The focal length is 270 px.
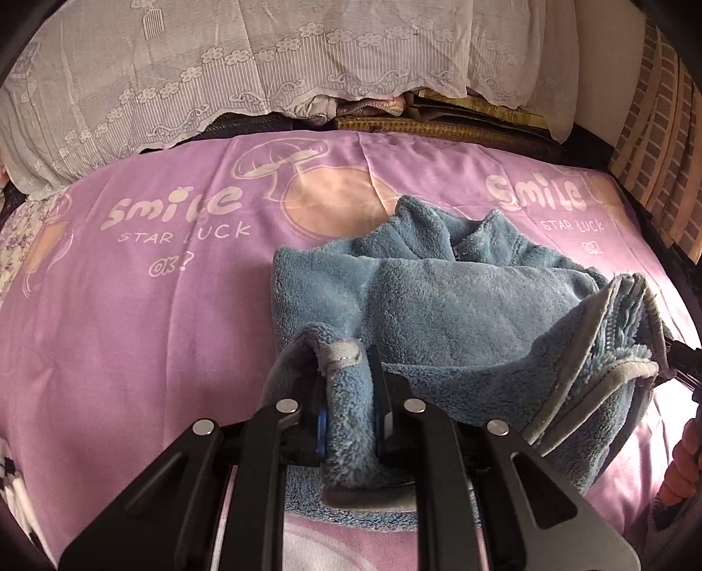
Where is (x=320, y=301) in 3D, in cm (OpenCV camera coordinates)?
(-1.9, 0.9, 18.0)

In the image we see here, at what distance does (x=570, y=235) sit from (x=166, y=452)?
509 mm

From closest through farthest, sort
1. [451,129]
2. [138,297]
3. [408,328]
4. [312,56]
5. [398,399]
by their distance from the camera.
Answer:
1. [398,399]
2. [408,328]
3. [138,297]
4. [312,56]
5. [451,129]

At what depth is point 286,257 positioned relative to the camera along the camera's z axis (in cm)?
19.7

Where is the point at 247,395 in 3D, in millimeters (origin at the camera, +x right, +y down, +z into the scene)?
(-69, 73, 164)

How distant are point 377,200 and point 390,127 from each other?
321mm

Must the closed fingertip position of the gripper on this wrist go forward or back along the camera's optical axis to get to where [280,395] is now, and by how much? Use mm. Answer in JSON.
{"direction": "back", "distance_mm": 24}

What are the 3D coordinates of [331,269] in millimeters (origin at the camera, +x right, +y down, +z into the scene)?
(-13, -14, 197)

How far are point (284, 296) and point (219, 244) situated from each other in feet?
0.466

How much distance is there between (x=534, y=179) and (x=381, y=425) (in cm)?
48.3

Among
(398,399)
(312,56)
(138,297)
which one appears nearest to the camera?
(398,399)

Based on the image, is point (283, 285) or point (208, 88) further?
point (208, 88)

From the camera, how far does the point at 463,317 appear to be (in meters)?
0.173

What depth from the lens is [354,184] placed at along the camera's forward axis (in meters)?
0.347

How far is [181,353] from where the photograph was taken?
0.181 metres

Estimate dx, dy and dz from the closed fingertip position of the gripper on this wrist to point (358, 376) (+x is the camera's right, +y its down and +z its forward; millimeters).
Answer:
(4, -4, -40)

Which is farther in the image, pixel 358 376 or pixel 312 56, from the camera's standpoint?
pixel 312 56

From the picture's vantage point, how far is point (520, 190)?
0.356 m

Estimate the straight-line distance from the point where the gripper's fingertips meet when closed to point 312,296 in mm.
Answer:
63

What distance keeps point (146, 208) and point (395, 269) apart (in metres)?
0.358

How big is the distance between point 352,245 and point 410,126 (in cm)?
45.6

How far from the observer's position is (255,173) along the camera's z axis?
0.358 m

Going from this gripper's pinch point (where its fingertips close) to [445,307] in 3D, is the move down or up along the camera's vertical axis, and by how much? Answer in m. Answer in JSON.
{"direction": "up", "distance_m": 0.021}

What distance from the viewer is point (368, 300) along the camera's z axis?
0.198m

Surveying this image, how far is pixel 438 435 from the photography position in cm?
6.5

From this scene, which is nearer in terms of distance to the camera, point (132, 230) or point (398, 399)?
point (398, 399)

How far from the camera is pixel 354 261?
8.05 inches
